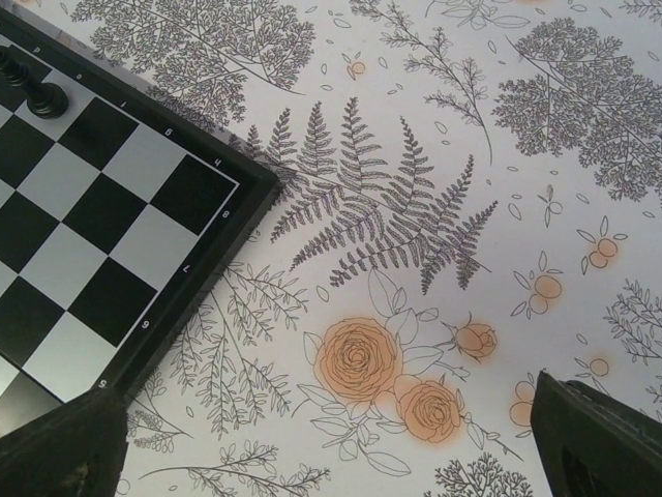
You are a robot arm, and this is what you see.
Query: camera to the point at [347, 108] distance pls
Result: About 24.6 cm.
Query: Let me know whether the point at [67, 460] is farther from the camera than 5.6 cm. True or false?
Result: true
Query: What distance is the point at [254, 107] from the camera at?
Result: Roughly 24.9 cm from the viewpoint.
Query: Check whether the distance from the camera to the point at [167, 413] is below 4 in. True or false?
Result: false
